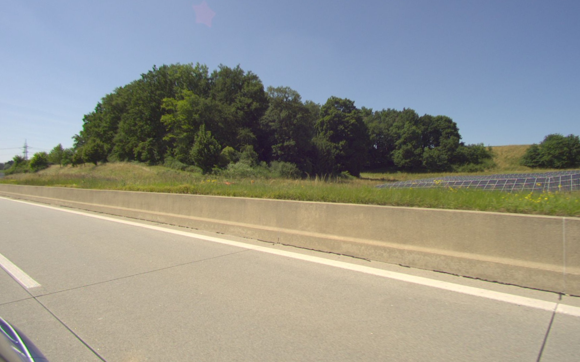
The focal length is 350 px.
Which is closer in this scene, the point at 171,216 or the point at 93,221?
the point at 171,216

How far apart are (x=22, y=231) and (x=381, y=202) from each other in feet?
31.6

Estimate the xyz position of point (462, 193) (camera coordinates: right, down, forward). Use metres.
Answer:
(3.02, 0.21, 6.03)

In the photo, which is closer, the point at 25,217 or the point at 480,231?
the point at 480,231

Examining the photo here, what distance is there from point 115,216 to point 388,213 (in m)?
10.9

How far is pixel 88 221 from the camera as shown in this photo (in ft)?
38.4

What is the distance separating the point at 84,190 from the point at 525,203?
56.1 ft

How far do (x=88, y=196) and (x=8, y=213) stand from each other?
2.86 m

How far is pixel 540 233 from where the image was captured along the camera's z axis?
4.48 m

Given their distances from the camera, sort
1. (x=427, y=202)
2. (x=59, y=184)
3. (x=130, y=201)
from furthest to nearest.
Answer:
(x=59, y=184), (x=130, y=201), (x=427, y=202)

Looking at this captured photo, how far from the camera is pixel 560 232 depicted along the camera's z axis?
4.32 m

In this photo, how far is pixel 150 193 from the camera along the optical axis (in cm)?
1184

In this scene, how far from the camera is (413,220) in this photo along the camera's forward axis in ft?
18.6

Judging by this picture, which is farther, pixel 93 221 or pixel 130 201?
pixel 130 201

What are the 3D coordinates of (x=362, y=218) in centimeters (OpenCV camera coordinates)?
(130, 66, 621)

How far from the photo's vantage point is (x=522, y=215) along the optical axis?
184 inches

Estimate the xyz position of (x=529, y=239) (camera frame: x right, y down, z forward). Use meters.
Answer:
(3.16, 0.75, 4.54)

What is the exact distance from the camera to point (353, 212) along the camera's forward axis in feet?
21.1

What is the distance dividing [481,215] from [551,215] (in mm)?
817

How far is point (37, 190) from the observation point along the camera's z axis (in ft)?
71.7

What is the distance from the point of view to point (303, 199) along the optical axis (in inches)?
294

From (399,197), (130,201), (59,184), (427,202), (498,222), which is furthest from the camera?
(59,184)

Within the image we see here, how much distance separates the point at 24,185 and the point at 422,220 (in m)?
28.0
